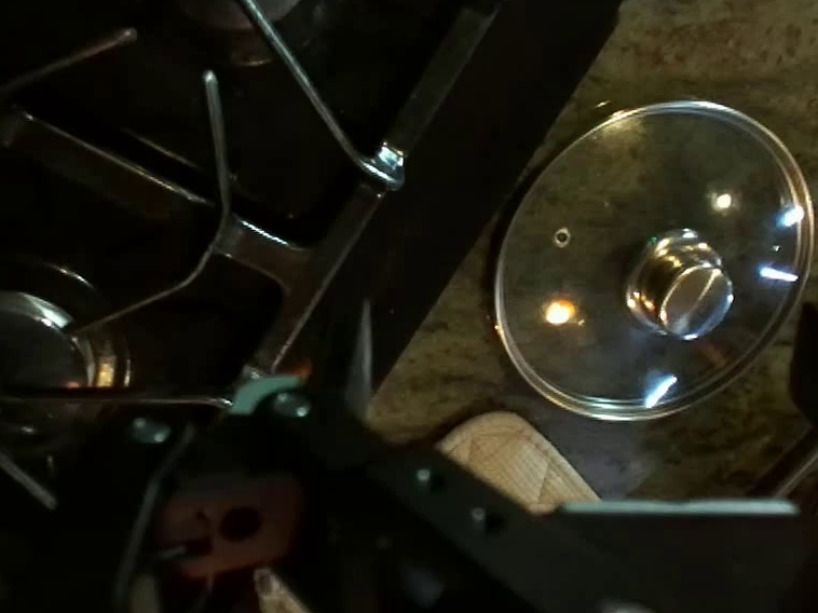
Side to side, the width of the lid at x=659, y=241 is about 7.7 inches.
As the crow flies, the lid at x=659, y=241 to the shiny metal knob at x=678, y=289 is 1.4 inches.
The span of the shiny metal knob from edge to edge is 2.1 inches.
